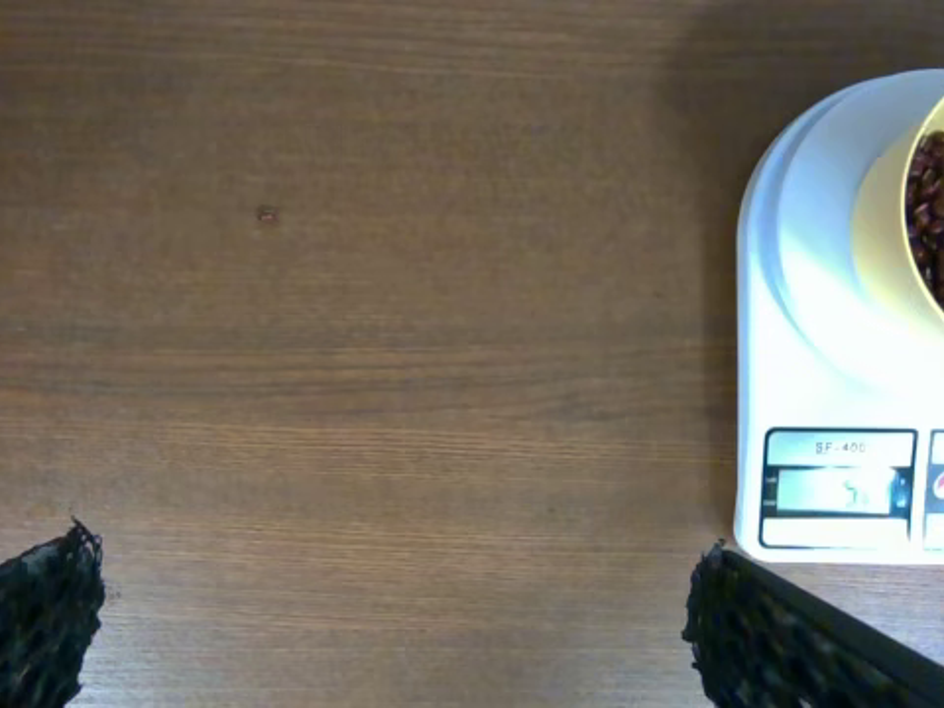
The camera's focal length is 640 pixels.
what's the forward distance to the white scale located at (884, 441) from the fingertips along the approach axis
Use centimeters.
16.8
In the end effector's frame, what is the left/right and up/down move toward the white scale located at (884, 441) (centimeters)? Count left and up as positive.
(-21.5, -8.8)
